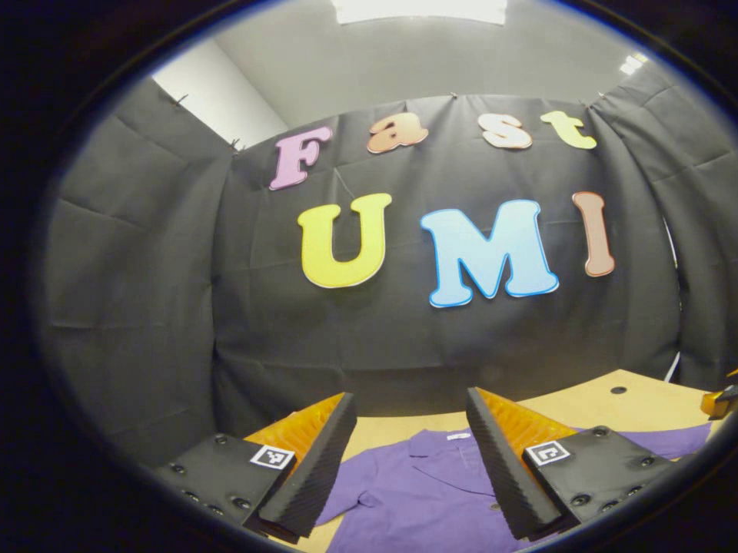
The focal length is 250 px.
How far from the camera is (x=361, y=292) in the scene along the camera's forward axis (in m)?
0.760

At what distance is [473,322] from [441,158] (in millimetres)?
684

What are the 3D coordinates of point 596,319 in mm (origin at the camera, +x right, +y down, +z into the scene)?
(724, 159, 525)

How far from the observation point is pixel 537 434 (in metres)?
0.067

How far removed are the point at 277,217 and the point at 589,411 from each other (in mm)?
1327

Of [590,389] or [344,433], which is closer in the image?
[344,433]

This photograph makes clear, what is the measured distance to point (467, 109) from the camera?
83.2 cm

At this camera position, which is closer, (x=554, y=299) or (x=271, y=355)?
(x=554, y=299)

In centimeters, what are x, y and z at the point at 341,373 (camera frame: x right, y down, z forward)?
(-9.6, 34.8, 72.5)

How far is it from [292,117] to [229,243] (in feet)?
8.800

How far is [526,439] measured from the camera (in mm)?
66

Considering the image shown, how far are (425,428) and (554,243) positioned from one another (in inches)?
28.66

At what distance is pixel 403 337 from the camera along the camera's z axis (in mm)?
689

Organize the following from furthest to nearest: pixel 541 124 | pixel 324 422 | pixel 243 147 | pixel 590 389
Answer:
pixel 243 147 → pixel 541 124 → pixel 590 389 → pixel 324 422

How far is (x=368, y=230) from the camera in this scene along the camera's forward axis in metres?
0.815

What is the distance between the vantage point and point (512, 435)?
0.238 feet

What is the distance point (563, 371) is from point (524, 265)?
424 mm

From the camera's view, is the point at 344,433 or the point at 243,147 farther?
the point at 243,147

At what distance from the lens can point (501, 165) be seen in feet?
2.331

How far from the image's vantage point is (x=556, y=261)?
0.580 meters

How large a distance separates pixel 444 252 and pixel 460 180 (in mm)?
318

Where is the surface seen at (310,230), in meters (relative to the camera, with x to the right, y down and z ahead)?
(-0.224, -0.193, 0.892)

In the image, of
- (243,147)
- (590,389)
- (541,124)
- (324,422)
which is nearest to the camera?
(324,422)
